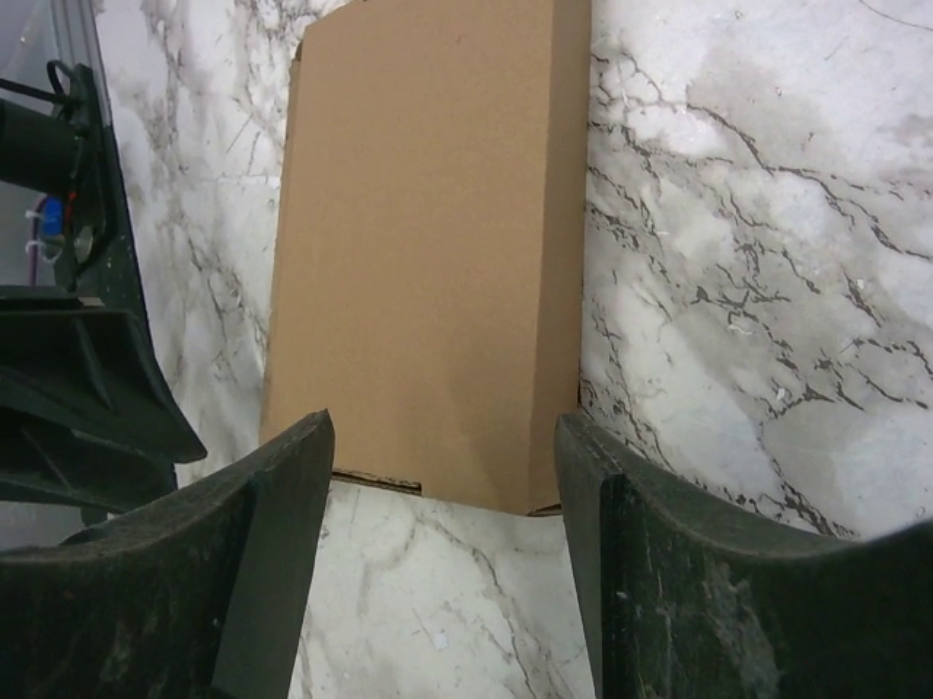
1. What side-to-side motion aligns the claw with the plain brown cardboard paper box seen at (x=429, y=251)?
Left: 0.6 centimetres.
2. fingertips to the plain brown cardboard paper box seen at (x=429, y=251), forward component along the gripper's axis only?
7.3 centimetres.
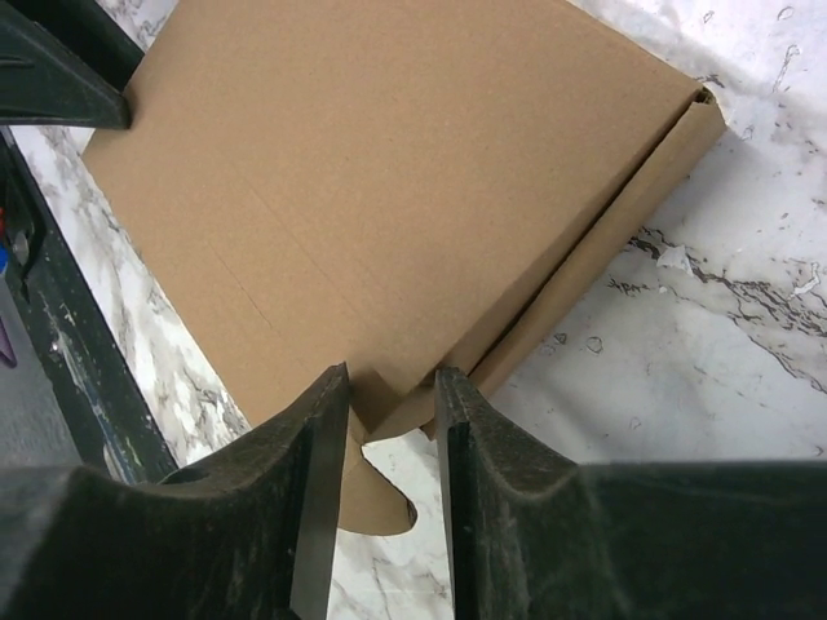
3. fingertips to the plain brown cardboard paper box seen at (x=389, y=187), forward component along the gripper's axis only?
4.6 centimetres.
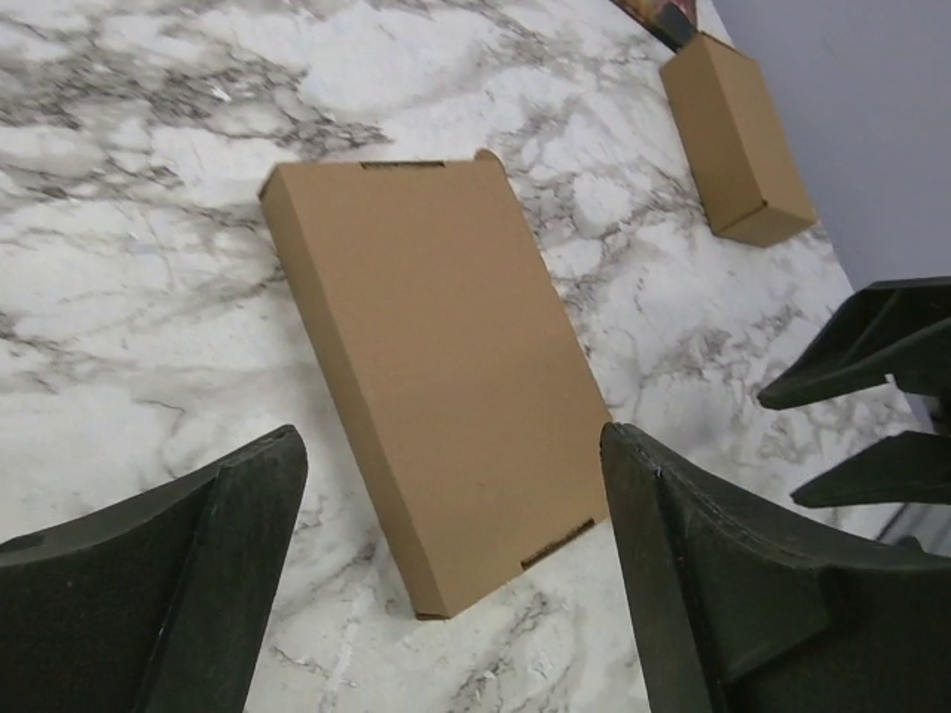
4. fingertips to the plain brown cardboard paper box seen at (x=467, y=397), forward component along the gripper's axis only?
7.5 centimetres.
